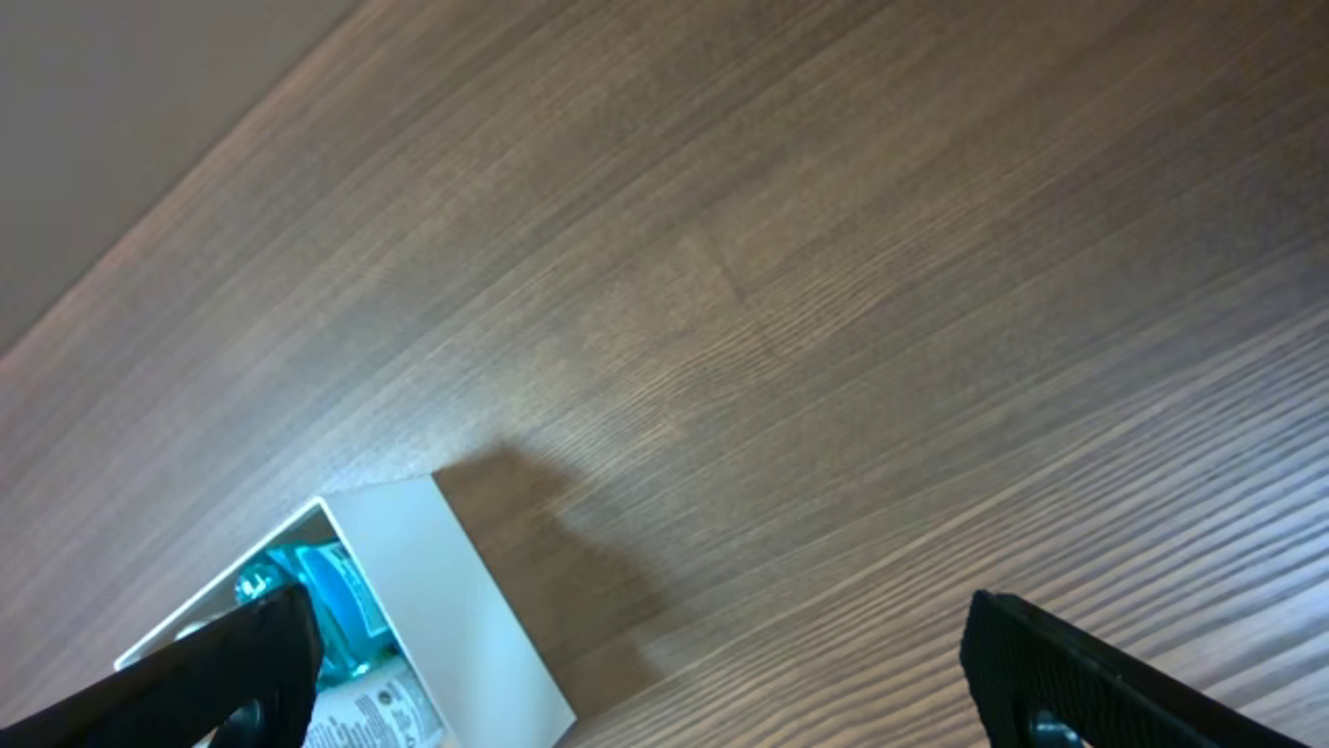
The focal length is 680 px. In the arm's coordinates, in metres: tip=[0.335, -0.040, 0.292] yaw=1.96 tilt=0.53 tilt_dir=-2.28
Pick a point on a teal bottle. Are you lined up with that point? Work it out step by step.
Teal bottle: pixel (358, 643)
Going straight down, the gripper lands at: (794, 451)
Error right in the picture ≈ -0.213 m
Error up in the picture ≈ -0.097 m
Picture right, in the arm's axes = (cos(yaw), sin(yaw)) = (cos(1.96), sin(1.96)) = (-0.379, 0.925)
Picture up, in the arm's axes = (-sin(yaw), cos(yaw)) = (-0.925, -0.379)
Move = error right · picture right + error up · picture up = -0.213 · (-0.379, 0.925) + (-0.097) · (-0.925, -0.379) = (0.170, -0.160) m
New position = tip + move = (0.335, -0.040) + (0.170, -0.160) = (0.505, -0.200) m
Length of the move = √(0.170² + (-0.160)²) = 0.233 m
Lined up (within 0.02 m)? 0.233 ≥ 0.02, so no
